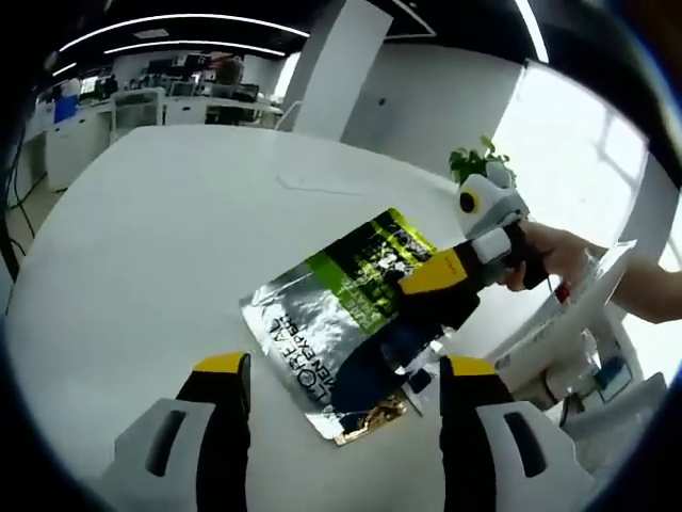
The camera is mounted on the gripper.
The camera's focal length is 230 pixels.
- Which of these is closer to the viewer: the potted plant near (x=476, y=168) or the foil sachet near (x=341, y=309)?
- The foil sachet.
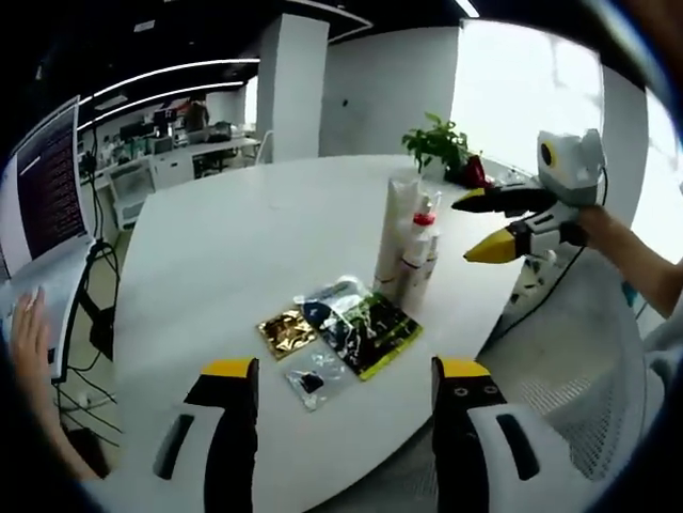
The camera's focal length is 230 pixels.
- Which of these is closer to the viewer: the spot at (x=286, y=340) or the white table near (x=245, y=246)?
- The spot at (x=286, y=340).
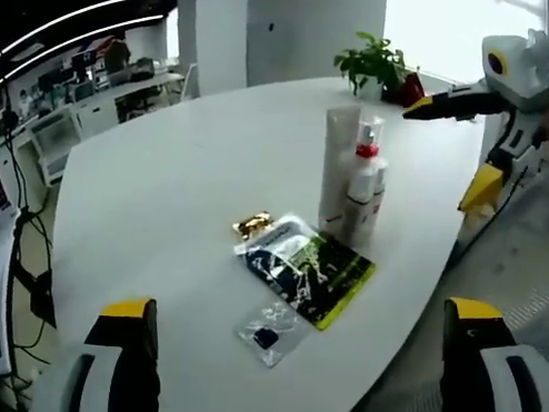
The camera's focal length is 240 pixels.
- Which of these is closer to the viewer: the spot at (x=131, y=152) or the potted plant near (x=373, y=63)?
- The spot at (x=131, y=152).
